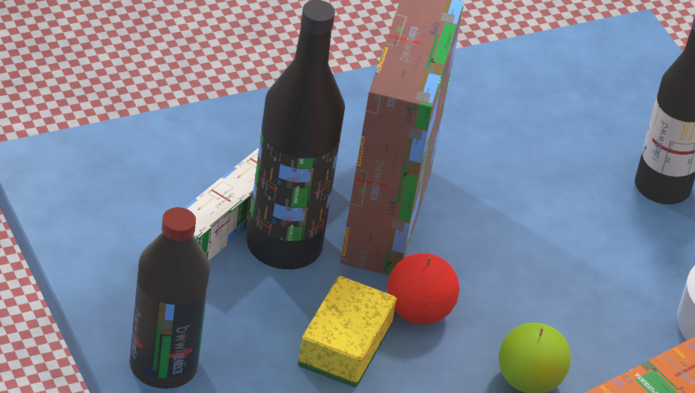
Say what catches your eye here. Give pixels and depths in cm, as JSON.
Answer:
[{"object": "sponge", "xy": [347, 332], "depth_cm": 250.6}]

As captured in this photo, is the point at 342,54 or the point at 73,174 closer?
the point at 73,174

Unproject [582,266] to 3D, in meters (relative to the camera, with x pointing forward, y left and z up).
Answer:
(2.667, -0.236, -0.070)

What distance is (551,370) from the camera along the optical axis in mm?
2494

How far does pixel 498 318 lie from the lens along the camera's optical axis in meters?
2.600

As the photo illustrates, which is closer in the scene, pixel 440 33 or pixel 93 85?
pixel 440 33

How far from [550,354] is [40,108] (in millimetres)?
1399

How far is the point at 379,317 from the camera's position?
2525 millimetres

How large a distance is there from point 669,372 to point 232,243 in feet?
1.662

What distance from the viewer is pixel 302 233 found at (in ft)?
8.472

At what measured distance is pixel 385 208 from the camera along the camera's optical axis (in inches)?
100.99

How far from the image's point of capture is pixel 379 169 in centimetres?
253.3

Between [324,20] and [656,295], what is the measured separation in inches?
18.71

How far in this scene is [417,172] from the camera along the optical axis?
8.284ft

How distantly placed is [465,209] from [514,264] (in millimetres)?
88

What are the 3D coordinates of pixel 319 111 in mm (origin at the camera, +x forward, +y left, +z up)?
(2483, 26, 79)

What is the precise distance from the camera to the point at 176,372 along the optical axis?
246.9cm
